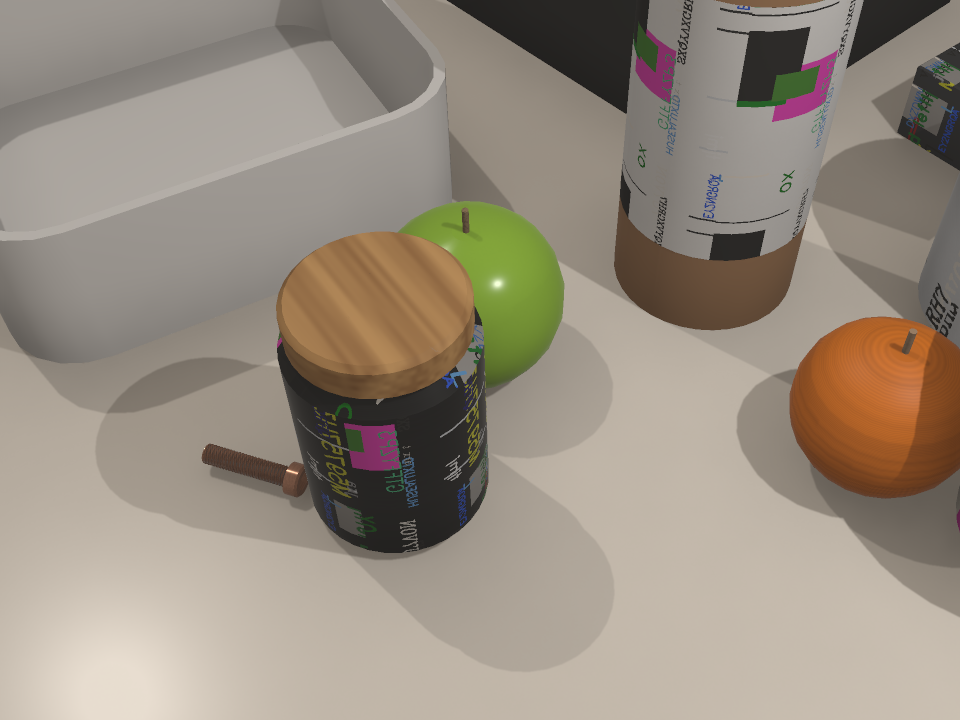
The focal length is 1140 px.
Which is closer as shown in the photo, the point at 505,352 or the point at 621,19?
the point at 505,352

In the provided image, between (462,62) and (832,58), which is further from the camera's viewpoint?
(462,62)

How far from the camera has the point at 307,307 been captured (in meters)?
0.342

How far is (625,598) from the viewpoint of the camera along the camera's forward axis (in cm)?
38.9

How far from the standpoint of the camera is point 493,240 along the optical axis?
1.346ft

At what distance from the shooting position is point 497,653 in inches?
14.84

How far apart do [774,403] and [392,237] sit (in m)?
0.173

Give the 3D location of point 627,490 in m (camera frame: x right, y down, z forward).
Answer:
(0.054, 0.048, 0.418)

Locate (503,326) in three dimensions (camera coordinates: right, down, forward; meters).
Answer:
(0.008, -0.012, 0.406)

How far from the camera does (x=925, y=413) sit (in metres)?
0.371

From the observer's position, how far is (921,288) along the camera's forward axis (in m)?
0.466

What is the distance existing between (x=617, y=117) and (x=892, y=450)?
250 mm

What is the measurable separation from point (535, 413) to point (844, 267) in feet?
0.512

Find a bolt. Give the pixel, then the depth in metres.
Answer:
[258, 468], 0.417 metres

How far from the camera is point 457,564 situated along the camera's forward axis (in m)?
0.399

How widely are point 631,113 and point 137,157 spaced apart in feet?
0.830

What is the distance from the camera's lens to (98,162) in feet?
1.787
